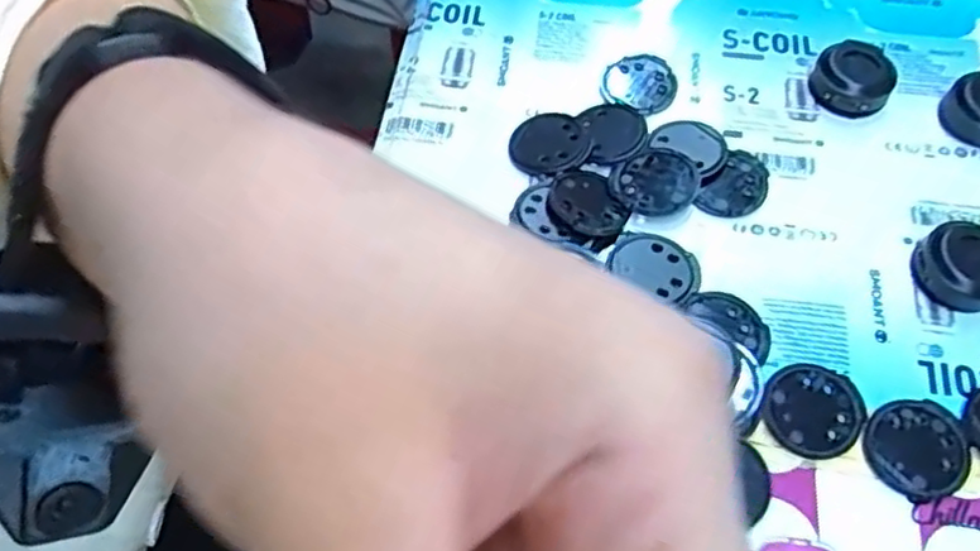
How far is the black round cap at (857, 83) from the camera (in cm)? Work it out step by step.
Edges: (807, 81), (897, 81)
Physical size ~ 3.5 cm
Size in pixels = 897 - 807 = 90 px
Focal length ~ 810 px
Distance = focal length * physical size / size in pixels = 810 * 3.5 / 90 = 31.5 cm
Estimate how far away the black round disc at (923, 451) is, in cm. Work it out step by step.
Edges: (862, 451), (970, 451)
Physical size ~ 3.2 cm
Size in pixels = 970 - 862 = 108 px
Distance = focal length * physical size / size in pixels = 810 * 3.2 / 108 = 24.0 cm
